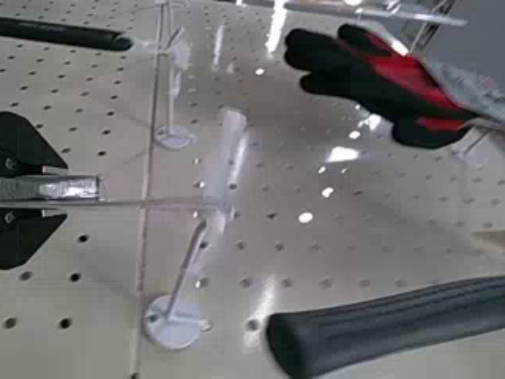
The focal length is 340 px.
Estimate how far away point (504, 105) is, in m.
0.296
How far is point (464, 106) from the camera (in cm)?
27.1
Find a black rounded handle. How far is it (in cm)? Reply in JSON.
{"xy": [407, 324], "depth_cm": 12.6}
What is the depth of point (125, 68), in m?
0.392
